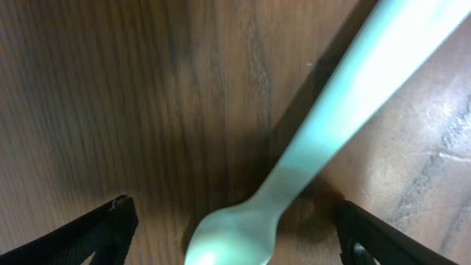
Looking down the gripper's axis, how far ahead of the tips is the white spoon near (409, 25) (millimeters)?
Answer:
5 mm
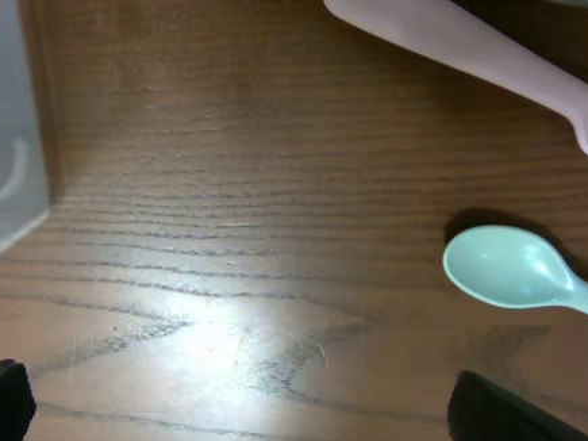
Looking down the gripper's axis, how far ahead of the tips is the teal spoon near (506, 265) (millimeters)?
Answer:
87 mm
